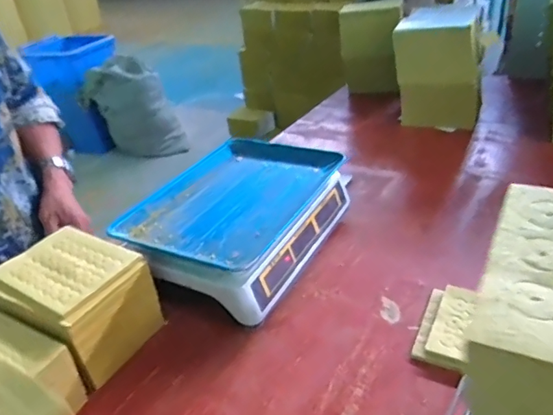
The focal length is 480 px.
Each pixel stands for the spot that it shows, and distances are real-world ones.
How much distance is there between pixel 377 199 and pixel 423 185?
8.4 cm

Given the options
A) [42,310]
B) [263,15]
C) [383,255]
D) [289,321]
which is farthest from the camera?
[263,15]

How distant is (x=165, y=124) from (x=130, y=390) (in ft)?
7.58

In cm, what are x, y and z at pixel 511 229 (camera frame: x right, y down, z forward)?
(11.6, 1.1, 23.7)

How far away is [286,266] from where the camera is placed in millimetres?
662

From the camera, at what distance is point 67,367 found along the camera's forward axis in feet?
1.76

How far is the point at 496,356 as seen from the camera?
18.6 cm

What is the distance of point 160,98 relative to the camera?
270.0 cm

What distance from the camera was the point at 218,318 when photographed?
0.66 meters

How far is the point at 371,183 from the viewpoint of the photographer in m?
0.91

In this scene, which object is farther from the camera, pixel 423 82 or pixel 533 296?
pixel 423 82

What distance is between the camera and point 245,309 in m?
0.61

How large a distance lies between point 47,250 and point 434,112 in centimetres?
82.7

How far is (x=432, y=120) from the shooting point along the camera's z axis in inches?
42.87

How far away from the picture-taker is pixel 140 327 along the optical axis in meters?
0.62

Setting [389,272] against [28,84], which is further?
[28,84]

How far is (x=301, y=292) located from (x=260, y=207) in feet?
0.44

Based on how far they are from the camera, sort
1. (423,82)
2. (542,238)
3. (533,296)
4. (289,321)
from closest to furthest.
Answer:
(533,296) < (542,238) < (289,321) < (423,82)

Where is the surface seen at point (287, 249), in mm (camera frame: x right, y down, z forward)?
(15, 57, 668)

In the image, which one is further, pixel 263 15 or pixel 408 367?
pixel 263 15

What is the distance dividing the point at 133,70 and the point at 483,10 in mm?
1803

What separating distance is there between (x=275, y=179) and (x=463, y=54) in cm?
46.4

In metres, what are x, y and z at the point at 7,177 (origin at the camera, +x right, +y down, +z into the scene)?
(-0.412, -0.046, 0.751)
